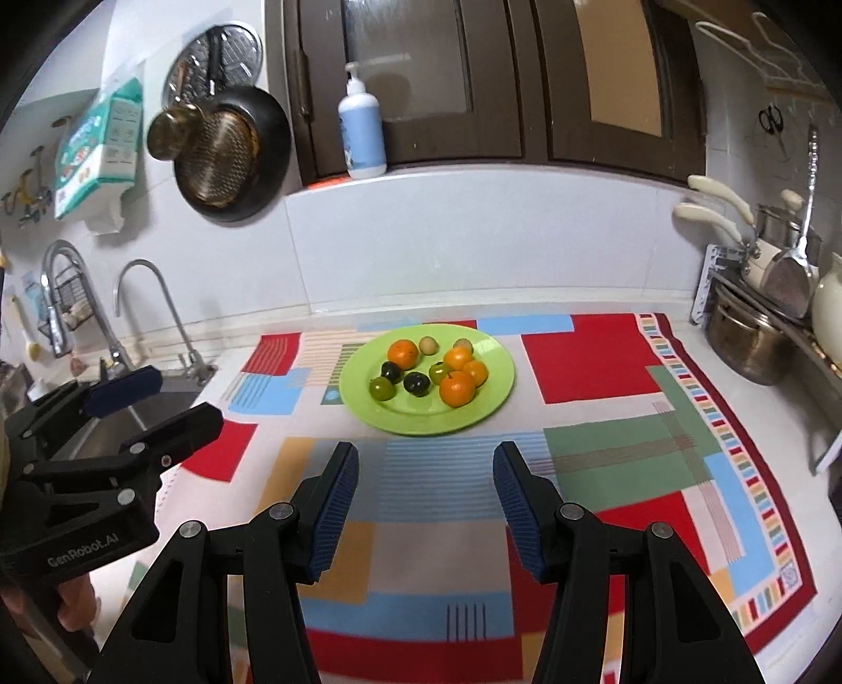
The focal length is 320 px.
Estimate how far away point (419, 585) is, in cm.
21.1
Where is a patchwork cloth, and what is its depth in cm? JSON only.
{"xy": [425, 594], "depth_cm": 20.4}
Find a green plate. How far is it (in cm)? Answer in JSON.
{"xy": [408, 414], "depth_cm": 36.2}
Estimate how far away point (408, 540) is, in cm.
24.6
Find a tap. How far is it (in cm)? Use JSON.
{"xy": [197, 369], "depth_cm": 47.6}
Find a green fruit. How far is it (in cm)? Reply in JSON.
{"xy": [381, 388], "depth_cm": 38.1}
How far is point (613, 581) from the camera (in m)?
0.18
